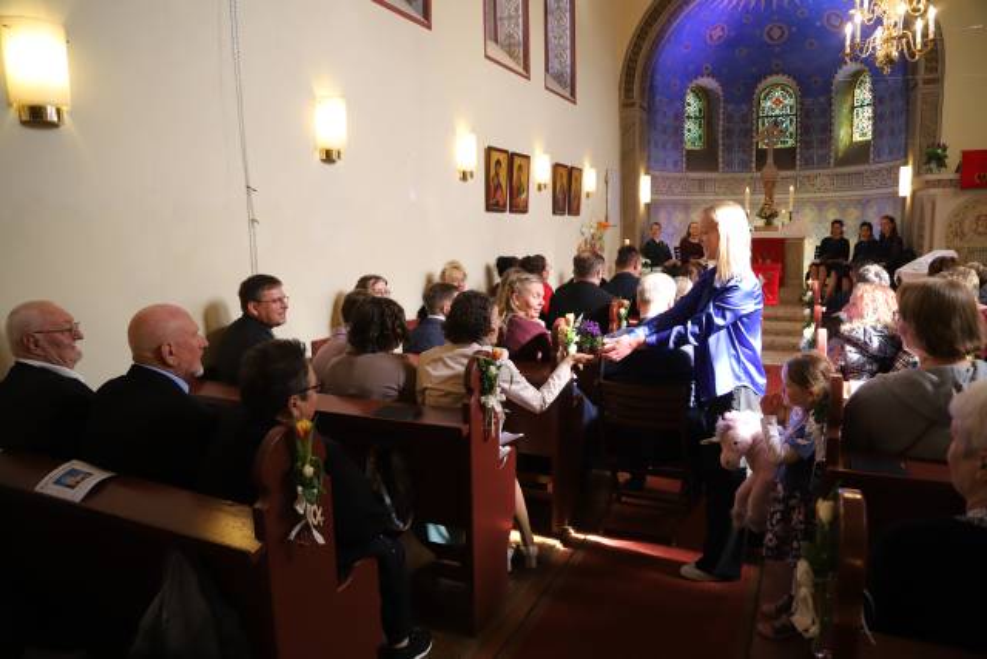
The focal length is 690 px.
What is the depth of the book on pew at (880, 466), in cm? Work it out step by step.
Opposite edges: (848, 462), (905, 467)
True size ≈ 18.5 cm
Size in pixels = √((905 - 848)² + (467 - 462)²) = 57 px
Distance from the camera = focal length × true size / size in pixels = 690 × 18.5 / 57 = 223.9 cm
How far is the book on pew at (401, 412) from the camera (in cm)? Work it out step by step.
Opposite edges: (373, 412), (422, 412)
True size ≈ 21.4 cm
Size in pixels = 422 - 373 = 49 px
Distance from the camera = focal length × true size / size in pixels = 690 × 21.4 / 49 = 301.3 cm
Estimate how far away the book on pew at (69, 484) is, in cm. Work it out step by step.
Opposite edges: (34, 490), (113, 474)
True size ≈ 25.6 cm
Size in pixels = √((113 - 34)² + (490 - 474)²) = 81 px
Distance from the camera = focal length × true size / size in pixels = 690 × 25.6 / 81 = 218.1 cm
